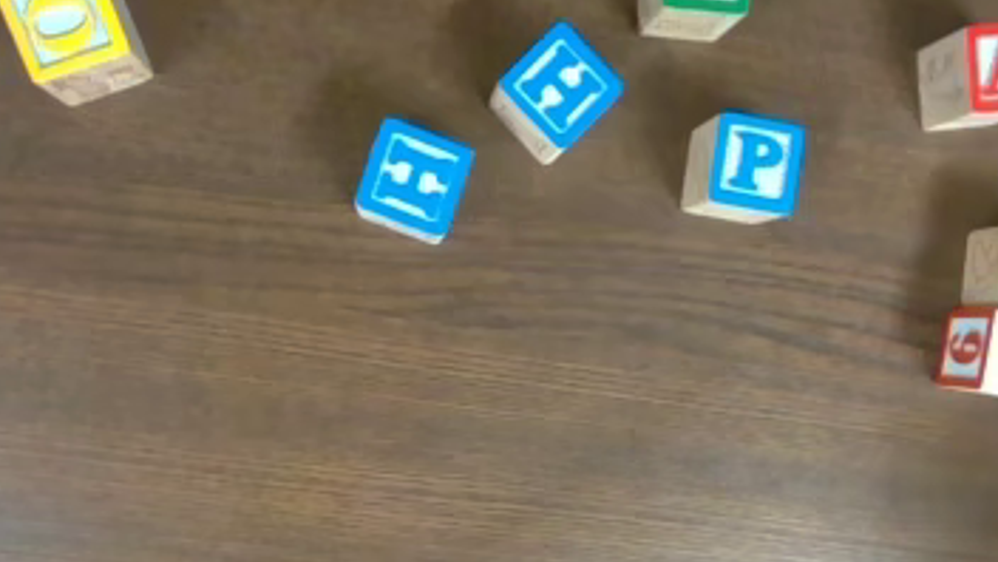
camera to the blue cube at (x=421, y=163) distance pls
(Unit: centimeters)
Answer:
29.1
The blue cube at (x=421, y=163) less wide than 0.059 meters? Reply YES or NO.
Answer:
YES
